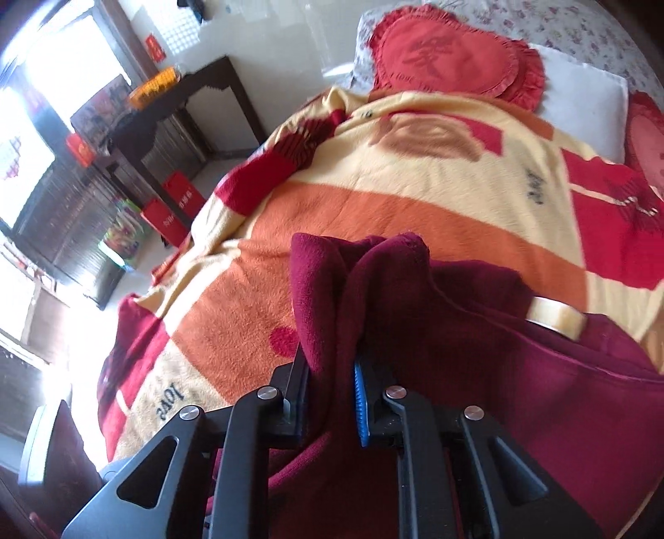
How far off is the spot at <489, 253> from whoever took this picture? Answer: 165 millimeters.
How far off is the spot at <373, 384> from whoever took this picture? Answer: 83 millimeters.
How far off is the spot at <257, 283> from whoever took this picture? Answer: 247 millimeters.
